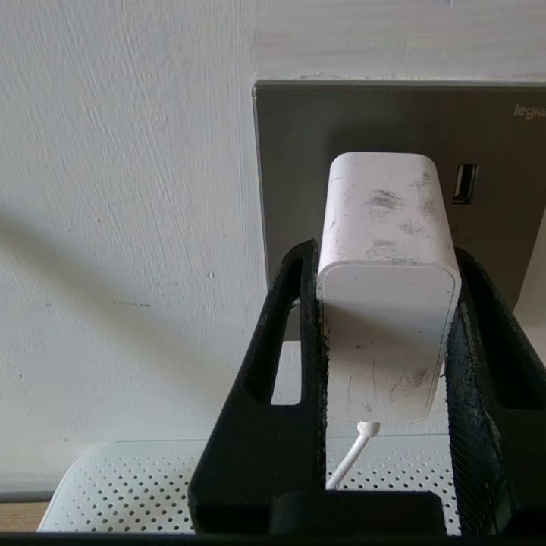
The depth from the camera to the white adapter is eleven centimetres.
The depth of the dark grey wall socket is fourteen centimetres.
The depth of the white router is nineteen centimetres.
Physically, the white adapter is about seven centimetres in length.
